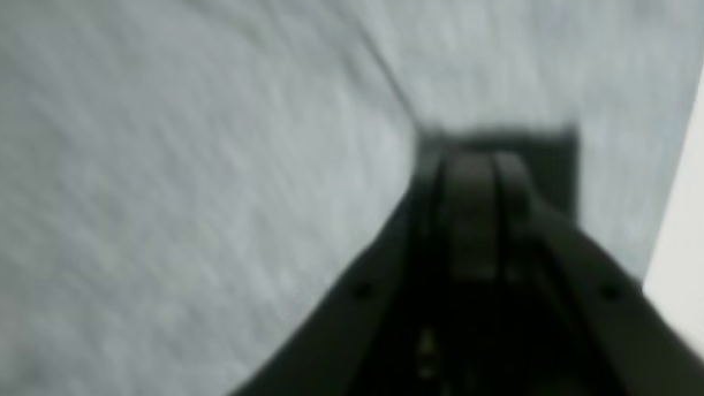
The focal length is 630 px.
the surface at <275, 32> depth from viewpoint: 14 cm
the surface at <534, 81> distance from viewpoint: 14 cm
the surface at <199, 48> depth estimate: 14 cm
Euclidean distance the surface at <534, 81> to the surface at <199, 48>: 7 cm
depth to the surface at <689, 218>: 14 cm
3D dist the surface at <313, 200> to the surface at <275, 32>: 4 cm
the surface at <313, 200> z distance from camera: 14 cm
